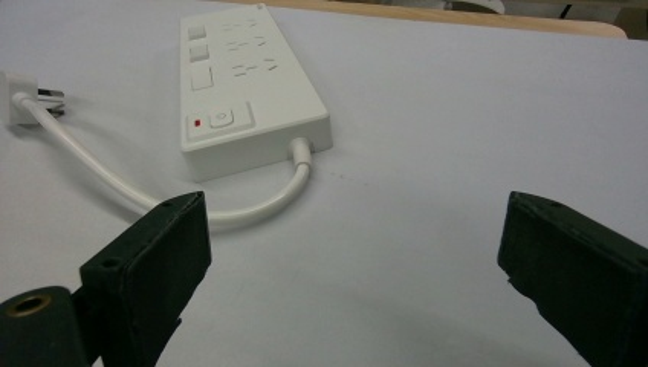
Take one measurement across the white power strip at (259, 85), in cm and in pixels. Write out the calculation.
Physical size: about 8.3 cm
Edges: (180, 101), (306, 76)
Size in pixels = sqrt((306 - 180)^2 + (101 - 76)^2) = 128 px
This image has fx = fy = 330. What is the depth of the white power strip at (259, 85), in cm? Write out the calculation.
Distance = focal length * physical size / size in pixels = 330 * 8.3 / 128 = 21.4 cm
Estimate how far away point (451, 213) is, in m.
0.167
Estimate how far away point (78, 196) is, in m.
0.193
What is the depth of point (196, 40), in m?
0.279
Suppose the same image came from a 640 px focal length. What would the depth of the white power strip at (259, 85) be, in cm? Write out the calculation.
Distance = focal length * physical size / size in pixels = 640 * 8.3 / 128 = 41.5 cm
